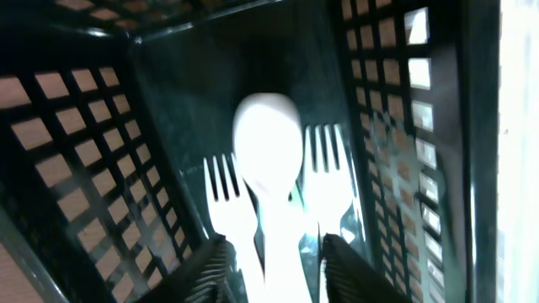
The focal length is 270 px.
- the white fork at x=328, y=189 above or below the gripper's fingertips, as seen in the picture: above
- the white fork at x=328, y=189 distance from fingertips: 68 millimeters
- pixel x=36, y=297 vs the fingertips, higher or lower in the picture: lower
